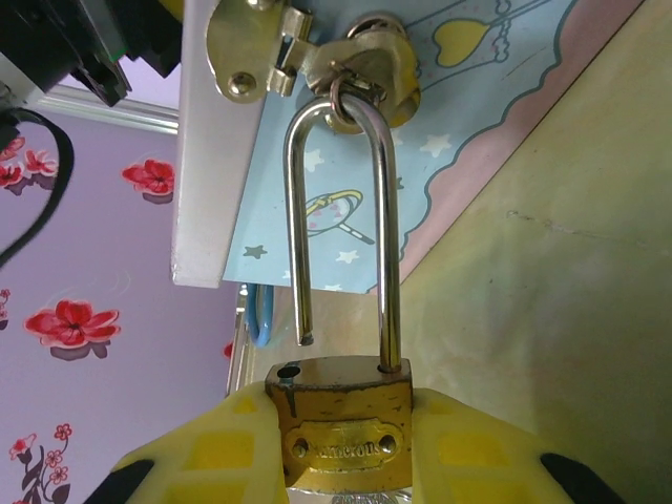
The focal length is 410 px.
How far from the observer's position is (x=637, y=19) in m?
0.073

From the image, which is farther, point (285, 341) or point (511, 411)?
point (285, 341)

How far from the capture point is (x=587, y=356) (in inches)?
2.95

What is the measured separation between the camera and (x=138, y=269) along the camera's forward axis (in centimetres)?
64.6

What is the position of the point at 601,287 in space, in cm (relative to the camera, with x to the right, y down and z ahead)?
(4.8, 0.6, 7.4)

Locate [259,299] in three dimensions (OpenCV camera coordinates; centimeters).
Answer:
(-7.8, 4.6, 40.4)

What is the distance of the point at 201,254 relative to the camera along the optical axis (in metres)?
0.112

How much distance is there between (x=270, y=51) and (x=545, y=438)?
90mm

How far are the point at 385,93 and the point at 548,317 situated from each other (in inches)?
2.21

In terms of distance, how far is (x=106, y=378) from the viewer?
576mm

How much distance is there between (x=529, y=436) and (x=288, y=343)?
227 mm

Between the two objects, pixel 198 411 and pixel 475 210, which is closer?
pixel 475 210

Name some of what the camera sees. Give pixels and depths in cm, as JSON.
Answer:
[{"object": "blocky brass padlock", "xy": [337, 414], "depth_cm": 7.6}]

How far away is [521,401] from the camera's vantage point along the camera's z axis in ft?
0.290

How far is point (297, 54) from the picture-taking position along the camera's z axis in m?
0.072

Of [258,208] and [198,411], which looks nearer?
[258,208]

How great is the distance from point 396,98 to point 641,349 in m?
0.061

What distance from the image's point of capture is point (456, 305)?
0.374ft
